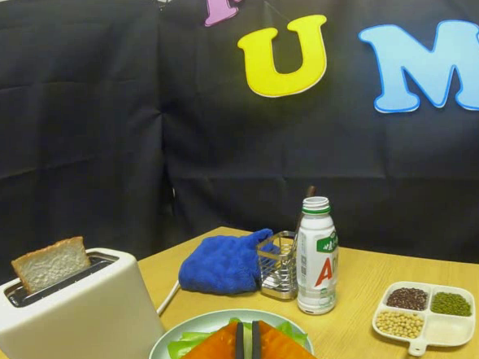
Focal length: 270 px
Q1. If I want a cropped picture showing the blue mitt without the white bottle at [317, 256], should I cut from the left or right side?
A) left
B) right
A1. B) right

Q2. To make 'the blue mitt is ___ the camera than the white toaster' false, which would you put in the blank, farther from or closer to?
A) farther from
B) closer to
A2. B) closer to

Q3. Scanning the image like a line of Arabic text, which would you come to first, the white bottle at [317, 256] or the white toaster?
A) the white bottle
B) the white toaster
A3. A) the white bottle

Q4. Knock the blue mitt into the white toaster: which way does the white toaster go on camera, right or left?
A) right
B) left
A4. B) left

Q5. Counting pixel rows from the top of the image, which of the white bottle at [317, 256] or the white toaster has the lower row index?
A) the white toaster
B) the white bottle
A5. B) the white bottle

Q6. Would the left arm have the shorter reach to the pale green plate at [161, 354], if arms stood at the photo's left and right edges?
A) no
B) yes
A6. B) yes

